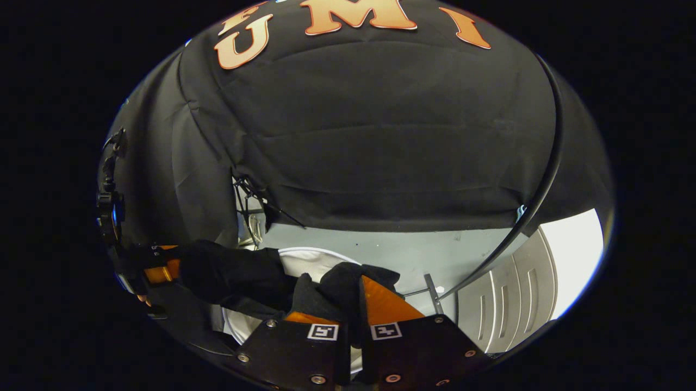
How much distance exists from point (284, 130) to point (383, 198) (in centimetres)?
57.2

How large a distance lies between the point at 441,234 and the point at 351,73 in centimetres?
105.1

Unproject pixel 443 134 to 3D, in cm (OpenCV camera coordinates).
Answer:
(35.3, -27.6, 53.8)

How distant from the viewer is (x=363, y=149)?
0.646 m

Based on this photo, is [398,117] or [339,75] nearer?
[339,75]

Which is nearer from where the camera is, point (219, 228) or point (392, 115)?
point (392, 115)

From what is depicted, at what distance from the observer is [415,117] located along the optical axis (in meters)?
0.508

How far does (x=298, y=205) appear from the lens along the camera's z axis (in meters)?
0.969

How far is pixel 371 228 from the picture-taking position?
1004 millimetres

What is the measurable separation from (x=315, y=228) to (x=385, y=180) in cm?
60.3

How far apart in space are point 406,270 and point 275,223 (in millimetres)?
942

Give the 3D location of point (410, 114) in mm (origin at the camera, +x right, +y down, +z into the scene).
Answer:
(211, -333, 506)

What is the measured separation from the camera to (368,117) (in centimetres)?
54.0

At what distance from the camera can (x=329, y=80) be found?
441 mm

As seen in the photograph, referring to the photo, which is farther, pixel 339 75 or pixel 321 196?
pixel 321 196

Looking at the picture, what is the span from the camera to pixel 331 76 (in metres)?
0.430

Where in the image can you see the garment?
(337, 285)

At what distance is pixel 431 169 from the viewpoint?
2.181 ft
